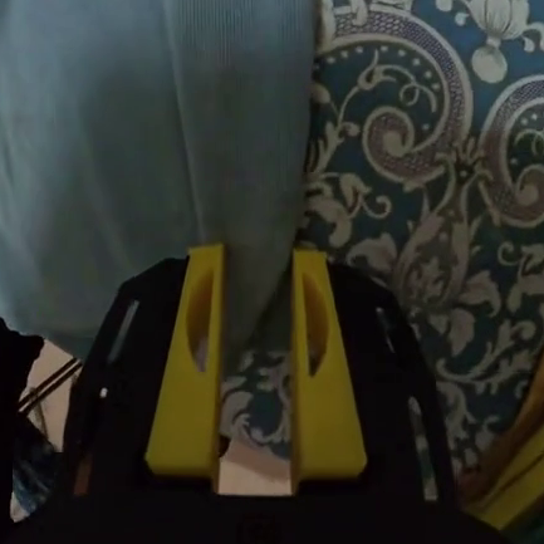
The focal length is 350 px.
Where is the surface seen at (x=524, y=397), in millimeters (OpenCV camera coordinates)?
(146, 73, 166)

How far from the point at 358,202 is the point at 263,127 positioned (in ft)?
0.18

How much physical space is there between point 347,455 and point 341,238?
0.12 m

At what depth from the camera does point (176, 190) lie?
18.0cm

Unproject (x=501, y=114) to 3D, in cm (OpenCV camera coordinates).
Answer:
(10.3, -6.9, 12.9)

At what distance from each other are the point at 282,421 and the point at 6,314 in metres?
0.25

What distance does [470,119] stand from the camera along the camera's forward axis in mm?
134

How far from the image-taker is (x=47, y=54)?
17.1 cm

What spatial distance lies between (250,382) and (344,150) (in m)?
0.14

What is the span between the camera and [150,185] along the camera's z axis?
18.3 cm

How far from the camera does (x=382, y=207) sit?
6.19 inches

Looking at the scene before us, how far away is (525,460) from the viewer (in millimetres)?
134

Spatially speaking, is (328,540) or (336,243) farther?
(336,243)

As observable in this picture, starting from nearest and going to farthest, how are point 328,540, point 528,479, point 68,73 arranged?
point 328,540
point 528,479
point 68,73

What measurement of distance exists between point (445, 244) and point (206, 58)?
0.470ft

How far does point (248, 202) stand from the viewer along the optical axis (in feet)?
0.54

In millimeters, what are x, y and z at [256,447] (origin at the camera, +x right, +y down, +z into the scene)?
(-9, 119, 222)

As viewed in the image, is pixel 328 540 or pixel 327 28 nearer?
pixel 328 540

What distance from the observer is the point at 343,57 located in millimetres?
139

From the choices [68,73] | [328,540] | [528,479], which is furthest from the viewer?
[68,73]

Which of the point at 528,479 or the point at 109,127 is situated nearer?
the point at 528,479

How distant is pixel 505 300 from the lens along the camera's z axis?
154mm

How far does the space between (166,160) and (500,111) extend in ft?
0.54
